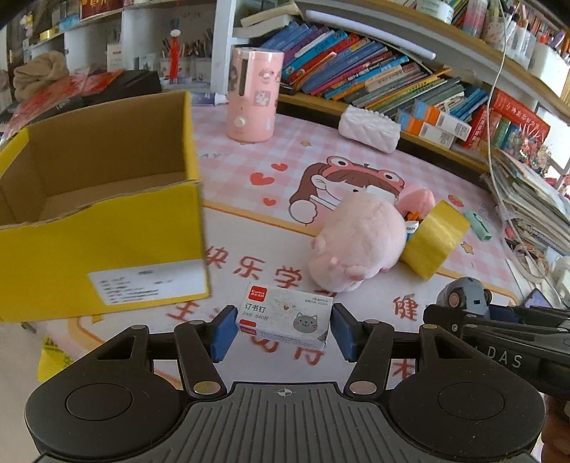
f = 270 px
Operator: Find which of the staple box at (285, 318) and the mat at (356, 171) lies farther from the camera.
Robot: The mat
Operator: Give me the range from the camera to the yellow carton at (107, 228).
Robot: 13.0 cm
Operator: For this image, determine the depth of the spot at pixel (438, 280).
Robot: 27.4 cm
